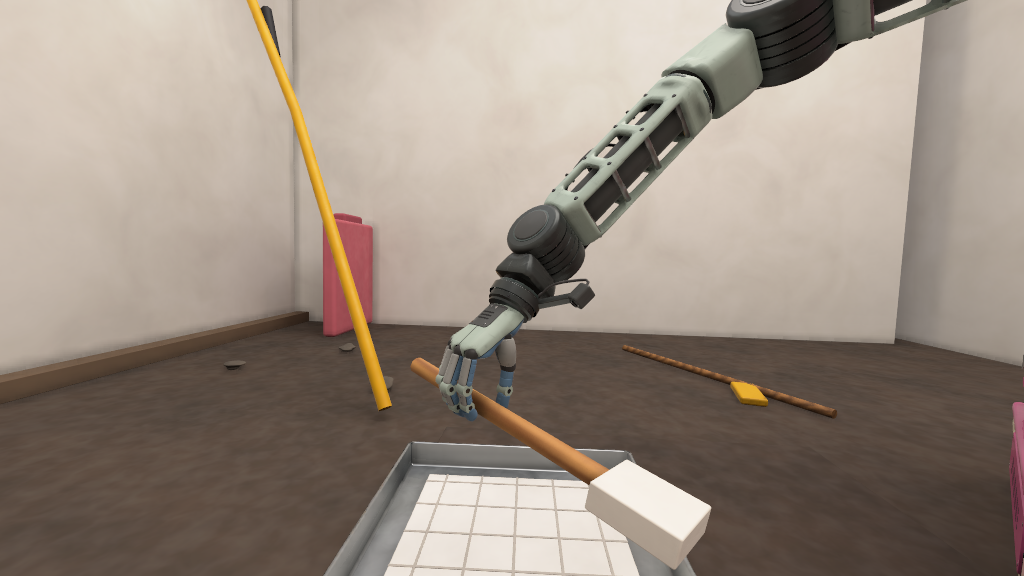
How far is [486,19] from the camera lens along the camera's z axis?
241.3cm

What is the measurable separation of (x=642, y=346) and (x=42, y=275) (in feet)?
7.477

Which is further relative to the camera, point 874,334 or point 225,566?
point 874,334

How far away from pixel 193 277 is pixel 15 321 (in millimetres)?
640

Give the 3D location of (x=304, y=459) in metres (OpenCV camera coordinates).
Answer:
(-0.430, 0.356, 0.871)

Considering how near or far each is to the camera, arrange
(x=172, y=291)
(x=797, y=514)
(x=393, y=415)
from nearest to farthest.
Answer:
1. (x=797, y=514)
2. (x=393, y=415)
3. (x=172, y=291)

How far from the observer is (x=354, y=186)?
2536 mm

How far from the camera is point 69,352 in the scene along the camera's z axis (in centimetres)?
136.7

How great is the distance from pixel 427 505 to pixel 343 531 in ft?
0.425

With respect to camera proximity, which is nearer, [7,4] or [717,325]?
[7,4]

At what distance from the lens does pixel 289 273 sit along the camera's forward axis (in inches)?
100.28

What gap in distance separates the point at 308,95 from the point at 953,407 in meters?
3.245

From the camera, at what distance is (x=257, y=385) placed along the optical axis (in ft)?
4.400

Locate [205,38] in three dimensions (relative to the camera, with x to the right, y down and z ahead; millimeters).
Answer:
(-1363, -1109, 1868)

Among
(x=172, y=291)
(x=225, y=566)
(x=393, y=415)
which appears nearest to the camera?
(x=225, y=566)

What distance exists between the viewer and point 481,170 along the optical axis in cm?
247.5

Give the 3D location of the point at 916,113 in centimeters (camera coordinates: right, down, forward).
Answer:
(238.7, -103.0, 247.9)

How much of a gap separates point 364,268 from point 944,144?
3.298 m

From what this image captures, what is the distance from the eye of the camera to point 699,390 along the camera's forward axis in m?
1.415

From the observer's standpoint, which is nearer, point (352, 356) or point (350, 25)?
point (352, 356)

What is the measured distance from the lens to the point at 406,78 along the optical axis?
8.099 feet

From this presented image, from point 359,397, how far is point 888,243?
2839 millimetres

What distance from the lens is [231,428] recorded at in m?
1.013
